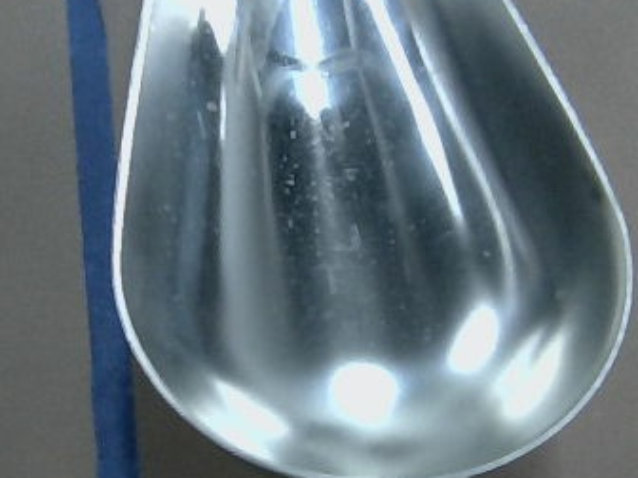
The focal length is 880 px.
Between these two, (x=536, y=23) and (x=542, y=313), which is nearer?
(x=542, y=313)

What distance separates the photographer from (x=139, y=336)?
0.179 metres

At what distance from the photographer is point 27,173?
0.704 feet

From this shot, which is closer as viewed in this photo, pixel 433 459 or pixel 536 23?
pixel 433 459

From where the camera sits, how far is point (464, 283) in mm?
201

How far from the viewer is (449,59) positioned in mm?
221

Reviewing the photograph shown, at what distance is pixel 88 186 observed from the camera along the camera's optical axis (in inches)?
8.45

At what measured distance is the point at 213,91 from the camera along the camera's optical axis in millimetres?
217

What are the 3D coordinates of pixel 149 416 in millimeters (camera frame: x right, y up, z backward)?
(-40, -41, -200)

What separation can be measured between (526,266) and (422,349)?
30 mm

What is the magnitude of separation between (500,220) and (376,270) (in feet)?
0.098

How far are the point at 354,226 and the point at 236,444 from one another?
0.060 m

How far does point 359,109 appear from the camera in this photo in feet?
0.718

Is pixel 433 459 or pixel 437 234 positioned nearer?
pixel 433 459

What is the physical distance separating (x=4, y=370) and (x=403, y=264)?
97 millimetres

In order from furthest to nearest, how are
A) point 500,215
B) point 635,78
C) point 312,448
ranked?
point 635,78, point 500,215, point 312,448

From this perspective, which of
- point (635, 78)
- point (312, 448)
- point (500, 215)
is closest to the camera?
point (312, 448)

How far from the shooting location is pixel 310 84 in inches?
8.72

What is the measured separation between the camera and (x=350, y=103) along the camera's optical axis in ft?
0.720

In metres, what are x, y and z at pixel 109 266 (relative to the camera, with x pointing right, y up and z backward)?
(-0.051, -0.007, -0.210)

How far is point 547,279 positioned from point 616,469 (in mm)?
48

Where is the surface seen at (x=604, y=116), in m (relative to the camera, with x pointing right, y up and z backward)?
(0.071, 0.030, -0.230)

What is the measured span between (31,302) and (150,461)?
0.048 m
